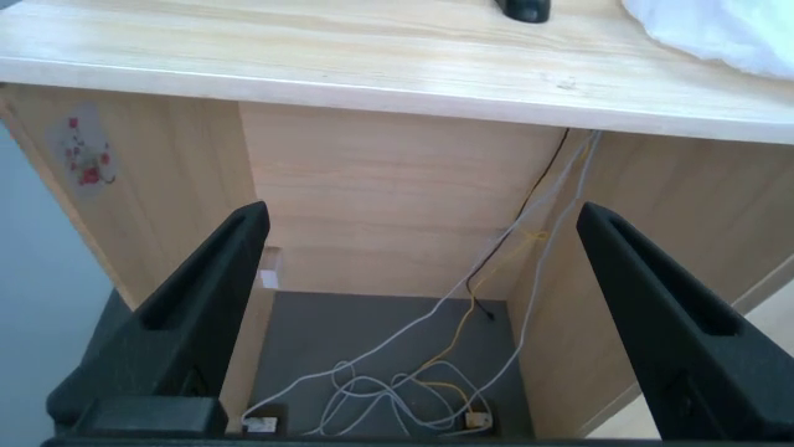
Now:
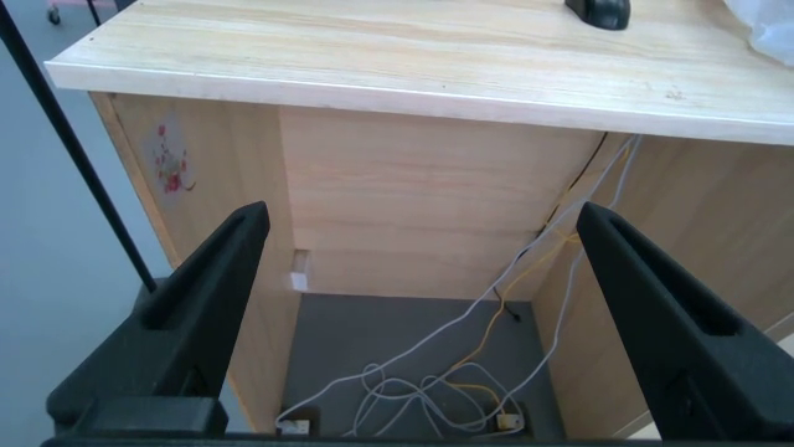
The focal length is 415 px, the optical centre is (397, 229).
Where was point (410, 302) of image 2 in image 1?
[383, 300]
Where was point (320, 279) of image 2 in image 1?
[291, 277]
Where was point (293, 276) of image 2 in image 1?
[263, 273]
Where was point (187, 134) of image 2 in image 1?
[111, 127]
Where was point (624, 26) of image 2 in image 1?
[545, 19]
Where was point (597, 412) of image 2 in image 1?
[561, 410]
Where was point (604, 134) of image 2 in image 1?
[566, 131]
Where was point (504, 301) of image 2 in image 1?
[475, 299]
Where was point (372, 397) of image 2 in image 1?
[341, 395]
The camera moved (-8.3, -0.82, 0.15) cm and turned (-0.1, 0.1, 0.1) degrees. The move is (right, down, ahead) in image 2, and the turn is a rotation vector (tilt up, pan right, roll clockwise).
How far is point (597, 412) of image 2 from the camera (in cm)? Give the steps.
Match in image 1: (561, 410)
Lens distortion: small
With the camera's turn undone = (561, 410) rotated by (0.1, -0.1, -0.1) degrees = (560, 409)
Parallax in x = 560 − 597 = -37 px
Pixels from centre = 560 − 397 = 163 px
Depth = (focal length × move right − pixels from centre × move ahead) ÷ parallax = (415 × (-8.3) − 163 × 0.15) ÷ (-37) = (-3444.5 − 24.45) ÷ (-37) = -3468.95 ÷ (-37) = 93.8 cm
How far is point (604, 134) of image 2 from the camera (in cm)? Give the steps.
Match in image 1: (566, 131)
Lens distortion: small
With the camera's turn undone = (566, 131) rotated by (0.1, -0.1, -0.1) degrees = (565, 130)
Parallax in x = 565 − 604 = -39 px
Pixels from centre = 565 − 397 = 168 px
Depth = (focal length × move right − pixels from centre × move ahead) ÷ parallax = (415 × (-8.3) − 168 × 0.15) ÷ (-39) = (-3444.5 − 25.2) ÷ (-39) = -3469.7 ÷ (-39) = 89.0 cm
